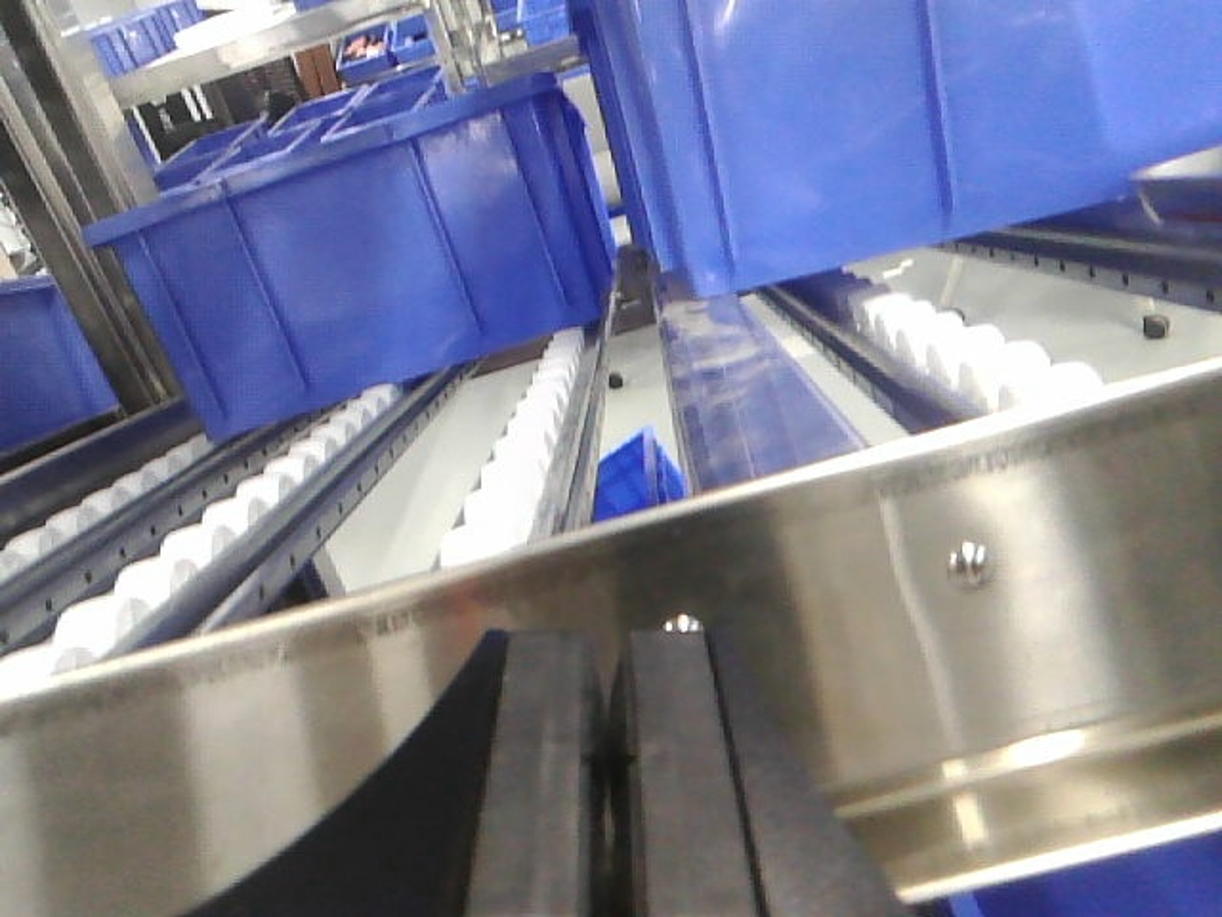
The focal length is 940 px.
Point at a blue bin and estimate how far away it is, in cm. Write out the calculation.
Location: (430, 239)
Opposite edges: (152, 317), (588, 177)
Apparent size = sqrt((588 - 152)^2 + (317 - 177)^2) = 458 px
True size: about 33.6 cm
Distance from the camera = focal length * true size / apparent size = 940 * 33.6 / 458 = 69.0 cm
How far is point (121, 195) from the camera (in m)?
0.916
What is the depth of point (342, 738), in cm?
19.8
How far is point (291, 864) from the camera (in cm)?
7.0
